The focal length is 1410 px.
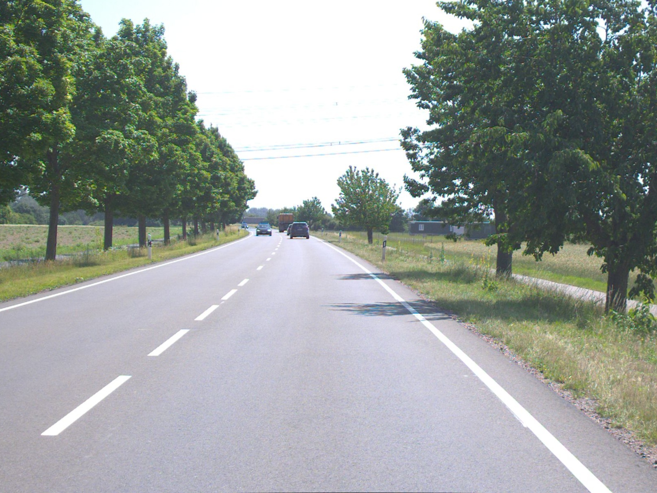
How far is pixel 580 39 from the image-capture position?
26585 millimetres

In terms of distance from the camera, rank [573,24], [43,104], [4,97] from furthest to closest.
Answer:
[43,104] > [4,97] > [573,24]

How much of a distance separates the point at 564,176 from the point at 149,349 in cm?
1053

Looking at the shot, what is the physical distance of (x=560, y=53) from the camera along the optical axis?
86.3 ft

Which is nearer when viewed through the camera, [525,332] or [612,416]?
[612,416]

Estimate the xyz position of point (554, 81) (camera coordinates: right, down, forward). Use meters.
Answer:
(4.12, -2.99, 25.58)

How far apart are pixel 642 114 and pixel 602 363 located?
1052 centimetres

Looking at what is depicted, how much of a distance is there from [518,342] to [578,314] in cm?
641

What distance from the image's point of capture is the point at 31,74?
3338 centimetres

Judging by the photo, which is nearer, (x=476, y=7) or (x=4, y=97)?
(x=476, y=7)

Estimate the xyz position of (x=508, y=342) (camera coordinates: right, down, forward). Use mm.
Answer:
(2321, 1226, 18147)

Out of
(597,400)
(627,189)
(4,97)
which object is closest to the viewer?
(597,400)

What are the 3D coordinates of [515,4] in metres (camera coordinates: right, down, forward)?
(3.80, -4.90, 28.62)

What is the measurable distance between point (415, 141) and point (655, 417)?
110 ft

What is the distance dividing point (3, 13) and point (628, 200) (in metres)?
16.8

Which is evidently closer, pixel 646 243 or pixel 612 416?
pixel 612 416

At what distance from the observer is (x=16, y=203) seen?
3642cm

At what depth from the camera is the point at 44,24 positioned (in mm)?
34844

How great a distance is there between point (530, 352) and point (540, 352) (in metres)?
0.27

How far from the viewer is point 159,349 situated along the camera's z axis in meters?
16.8

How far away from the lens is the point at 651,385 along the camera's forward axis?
13700 millimetres

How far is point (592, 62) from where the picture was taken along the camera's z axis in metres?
25.6

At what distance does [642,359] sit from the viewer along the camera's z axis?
55.5 feet
